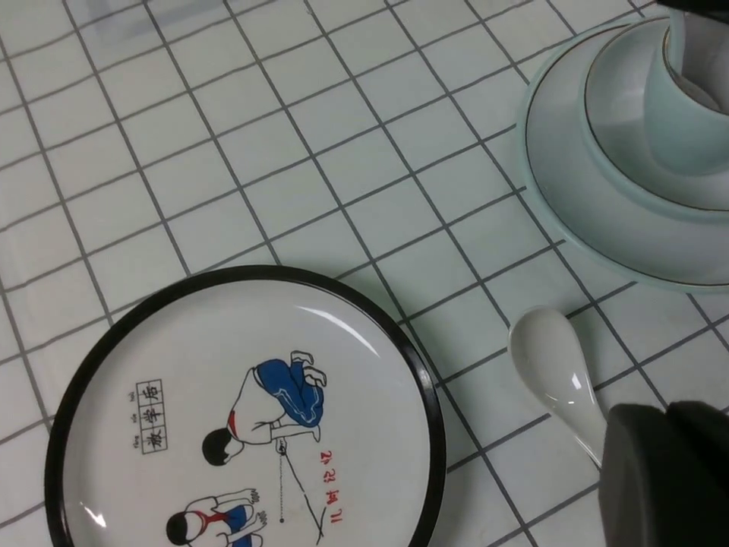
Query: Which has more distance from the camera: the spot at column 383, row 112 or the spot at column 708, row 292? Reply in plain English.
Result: Of the spot at column 708, row 292 and the spot at column 383, row 112, the more remote from the camera is the spot at column 383, row 112.
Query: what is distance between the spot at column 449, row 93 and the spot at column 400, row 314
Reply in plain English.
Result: From the spot at column 449, row 93 to the spot at column 400, row 314 it is 5.9 inches.
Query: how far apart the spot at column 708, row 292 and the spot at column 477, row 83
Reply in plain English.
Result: Taking depth into account, the spot at column 708, row 292 and the spot at column 477, row 83 are 7.3 inches apart.
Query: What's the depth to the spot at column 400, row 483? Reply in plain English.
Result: As far as I can tell, the spot at column 400, row 483 is 13.0 inches from the camera.
